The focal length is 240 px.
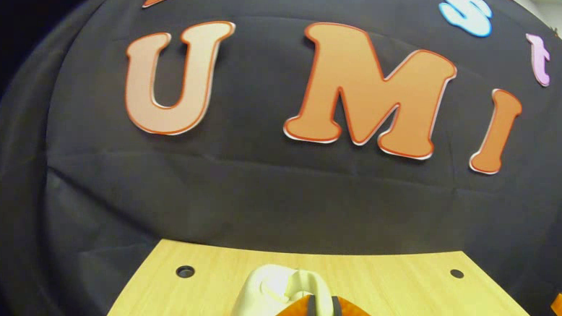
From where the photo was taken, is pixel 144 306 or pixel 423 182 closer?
pixel 144 306

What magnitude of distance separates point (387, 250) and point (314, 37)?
2.417 feet

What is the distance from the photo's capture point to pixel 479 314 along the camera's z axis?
0.311 m

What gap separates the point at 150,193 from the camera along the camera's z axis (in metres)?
0.618

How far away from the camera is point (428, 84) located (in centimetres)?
45.0

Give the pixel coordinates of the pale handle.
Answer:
(279,292)

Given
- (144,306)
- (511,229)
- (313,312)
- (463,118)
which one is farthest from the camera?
(511,229)

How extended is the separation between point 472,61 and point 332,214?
634 millimetres

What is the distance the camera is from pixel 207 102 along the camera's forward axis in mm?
508

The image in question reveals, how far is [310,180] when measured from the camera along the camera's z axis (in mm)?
571

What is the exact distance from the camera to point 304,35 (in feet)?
1.465

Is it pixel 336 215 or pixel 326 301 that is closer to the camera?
pixel 326 301

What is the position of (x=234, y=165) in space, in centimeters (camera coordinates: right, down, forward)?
(-11.6, 1.9, 57.0)

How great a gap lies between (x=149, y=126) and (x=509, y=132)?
3.373ft

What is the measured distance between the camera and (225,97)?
0.507m

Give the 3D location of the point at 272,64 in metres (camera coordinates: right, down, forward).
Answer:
(-0.027, -0.234, 0.475)

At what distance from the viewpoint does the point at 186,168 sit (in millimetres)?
581

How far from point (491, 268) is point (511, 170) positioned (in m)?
0.644
